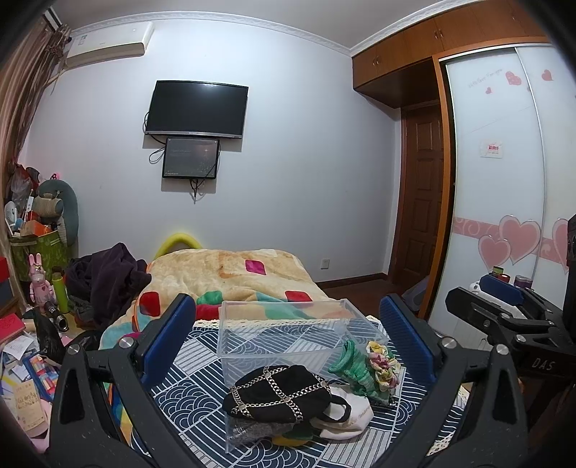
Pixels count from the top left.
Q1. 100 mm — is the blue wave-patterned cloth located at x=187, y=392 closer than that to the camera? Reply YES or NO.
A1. NO.

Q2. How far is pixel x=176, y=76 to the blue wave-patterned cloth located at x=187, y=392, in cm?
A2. roughly 187.5 cm

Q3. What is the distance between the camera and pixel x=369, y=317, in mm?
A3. It's 523 mm away.

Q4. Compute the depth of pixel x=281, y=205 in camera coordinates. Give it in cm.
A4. It's about 177.6 cm away.

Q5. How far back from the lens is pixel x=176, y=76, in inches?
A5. About 48.0 in from the camera.

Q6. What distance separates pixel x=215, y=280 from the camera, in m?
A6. Roughly 0.771 m from the viewpoint.

